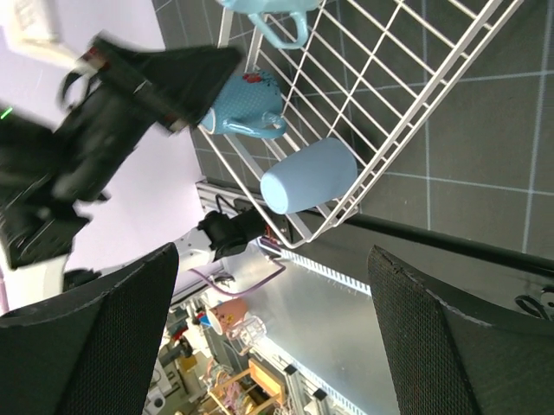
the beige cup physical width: 7.5 cm
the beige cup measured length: 12.1 cm
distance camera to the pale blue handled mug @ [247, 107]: 45.4 cm
